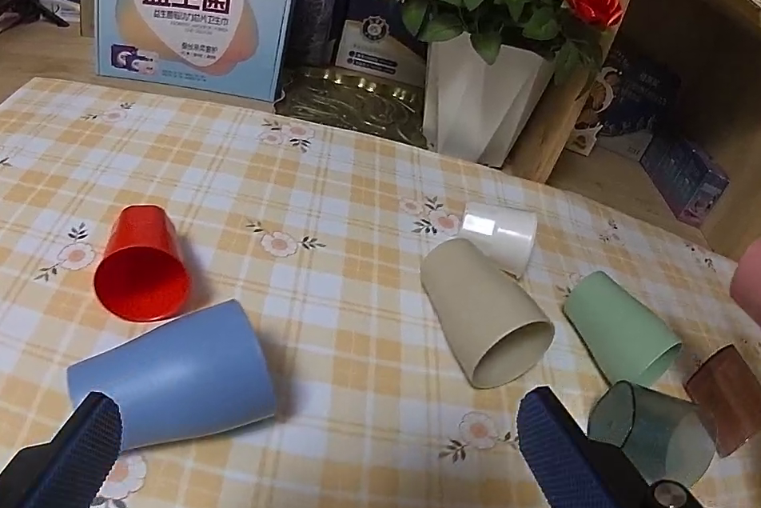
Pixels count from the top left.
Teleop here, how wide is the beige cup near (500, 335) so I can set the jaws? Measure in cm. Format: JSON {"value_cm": 6.3}
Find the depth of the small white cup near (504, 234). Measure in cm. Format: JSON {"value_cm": 40.7}
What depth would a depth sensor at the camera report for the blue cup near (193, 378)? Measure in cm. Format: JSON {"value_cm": 23.8}
